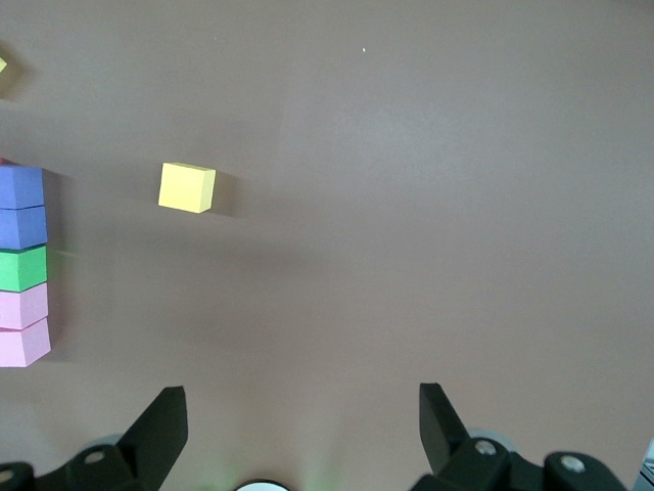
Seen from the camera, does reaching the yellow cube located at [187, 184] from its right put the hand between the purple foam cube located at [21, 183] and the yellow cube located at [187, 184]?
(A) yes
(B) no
B
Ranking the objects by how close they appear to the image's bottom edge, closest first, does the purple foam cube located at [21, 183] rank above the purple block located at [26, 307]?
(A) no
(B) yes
A
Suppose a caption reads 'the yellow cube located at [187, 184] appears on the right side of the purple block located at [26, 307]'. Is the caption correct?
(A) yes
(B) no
A
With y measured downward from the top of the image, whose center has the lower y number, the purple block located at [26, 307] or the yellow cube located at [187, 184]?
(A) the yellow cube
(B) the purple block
A
